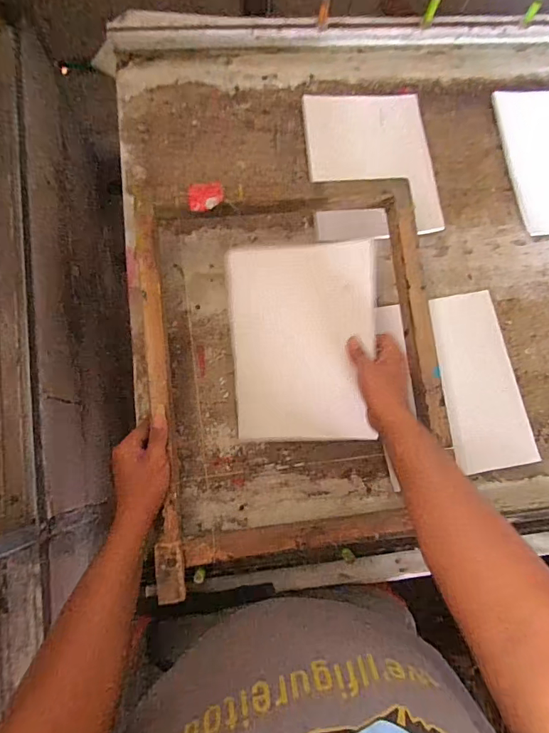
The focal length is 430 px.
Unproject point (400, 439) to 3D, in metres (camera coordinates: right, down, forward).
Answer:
(0.141, 0.082, 0.484)

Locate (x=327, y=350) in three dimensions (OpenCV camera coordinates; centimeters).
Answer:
(7.6, -2.3, 62.0)

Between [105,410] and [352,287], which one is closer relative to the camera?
[352,287]

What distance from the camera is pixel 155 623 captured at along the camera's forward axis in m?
0.489

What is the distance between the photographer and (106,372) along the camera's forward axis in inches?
42.28

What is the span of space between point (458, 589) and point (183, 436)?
0.393 meters

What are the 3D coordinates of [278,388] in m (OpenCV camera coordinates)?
(0.006, 0.033, 0.634)

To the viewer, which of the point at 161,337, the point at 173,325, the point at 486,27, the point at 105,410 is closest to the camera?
the point at 161,337

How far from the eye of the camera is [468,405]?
2.143 feet

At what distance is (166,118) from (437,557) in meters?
0.731

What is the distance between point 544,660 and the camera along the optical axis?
31.6 cm

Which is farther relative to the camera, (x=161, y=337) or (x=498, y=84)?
(x=498, y=84)

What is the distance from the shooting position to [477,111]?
0.749 meters

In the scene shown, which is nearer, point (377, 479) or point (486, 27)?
point (377, 479)

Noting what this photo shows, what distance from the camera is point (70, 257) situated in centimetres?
107.3

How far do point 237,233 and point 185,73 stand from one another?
0.945 ft

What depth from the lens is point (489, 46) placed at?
2.515 ft

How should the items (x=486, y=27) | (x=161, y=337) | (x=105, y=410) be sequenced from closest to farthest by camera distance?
(x=161, y=337) → (x=486, y=27) → (x=105, y=410)

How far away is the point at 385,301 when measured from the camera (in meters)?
0.685

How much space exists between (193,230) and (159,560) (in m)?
0.475

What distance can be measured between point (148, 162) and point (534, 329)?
666 millimetres

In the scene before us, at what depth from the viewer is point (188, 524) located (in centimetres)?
60.5

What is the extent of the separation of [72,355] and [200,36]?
0.680 m
